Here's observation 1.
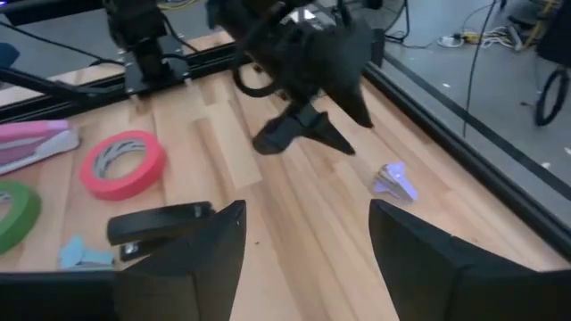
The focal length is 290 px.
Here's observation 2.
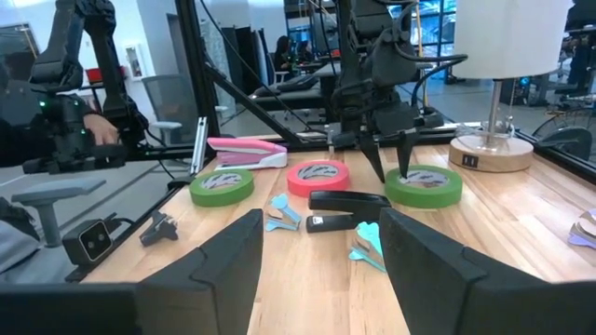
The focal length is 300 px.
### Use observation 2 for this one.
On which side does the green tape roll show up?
Right

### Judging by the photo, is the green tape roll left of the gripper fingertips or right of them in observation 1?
Left

